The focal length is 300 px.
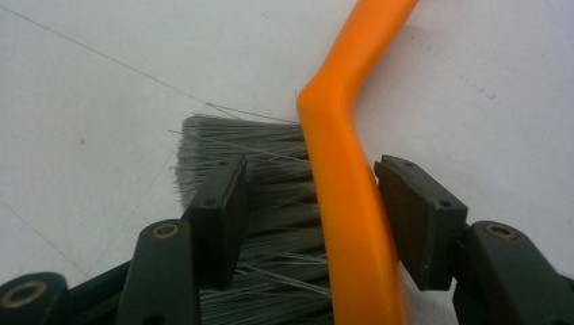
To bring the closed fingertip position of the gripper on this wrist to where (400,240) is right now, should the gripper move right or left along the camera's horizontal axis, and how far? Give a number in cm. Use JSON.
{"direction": "right", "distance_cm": 2.3}

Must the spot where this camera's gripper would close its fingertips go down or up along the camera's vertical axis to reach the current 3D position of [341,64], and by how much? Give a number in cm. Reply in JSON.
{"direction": "up", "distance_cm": 4.1}

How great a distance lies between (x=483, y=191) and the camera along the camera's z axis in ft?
0.36

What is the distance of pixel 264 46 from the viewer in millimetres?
153

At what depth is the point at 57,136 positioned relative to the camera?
155mm

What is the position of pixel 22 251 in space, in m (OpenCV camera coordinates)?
(-0.122, 0.041, 0.135)

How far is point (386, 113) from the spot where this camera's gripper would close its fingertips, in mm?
47

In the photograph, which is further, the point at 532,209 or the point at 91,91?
the point at 91,91

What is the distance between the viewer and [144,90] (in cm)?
15.6

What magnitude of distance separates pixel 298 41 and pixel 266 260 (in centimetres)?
10.9

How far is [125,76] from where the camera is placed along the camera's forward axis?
0.16m

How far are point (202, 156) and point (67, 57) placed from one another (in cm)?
11.9

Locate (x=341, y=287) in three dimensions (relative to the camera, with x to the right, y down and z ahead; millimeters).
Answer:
(15, 33, 78)

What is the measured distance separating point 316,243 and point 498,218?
0.07 m

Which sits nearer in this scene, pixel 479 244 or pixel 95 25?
pixel 479 244

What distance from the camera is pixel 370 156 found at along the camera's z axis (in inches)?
4.82

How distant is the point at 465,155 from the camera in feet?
0.38

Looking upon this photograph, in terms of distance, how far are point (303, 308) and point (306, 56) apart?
112 mm

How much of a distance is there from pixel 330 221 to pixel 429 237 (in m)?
0.03

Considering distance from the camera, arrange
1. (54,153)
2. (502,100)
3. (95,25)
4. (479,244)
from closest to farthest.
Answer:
(479,244) → (502,100) → (54,153) → (95,25)

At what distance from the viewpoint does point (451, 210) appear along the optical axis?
67mm

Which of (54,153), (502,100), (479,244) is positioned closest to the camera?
(479,244)

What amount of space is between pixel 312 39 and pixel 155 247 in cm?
12.5

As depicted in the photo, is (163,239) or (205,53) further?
(205,53)

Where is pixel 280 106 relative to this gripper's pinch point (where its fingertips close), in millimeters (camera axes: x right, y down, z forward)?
(-11, -33, 26)

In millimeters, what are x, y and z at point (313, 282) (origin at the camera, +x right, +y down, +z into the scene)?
(8, 38, 92)

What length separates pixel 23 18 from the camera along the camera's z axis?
0.20 meters
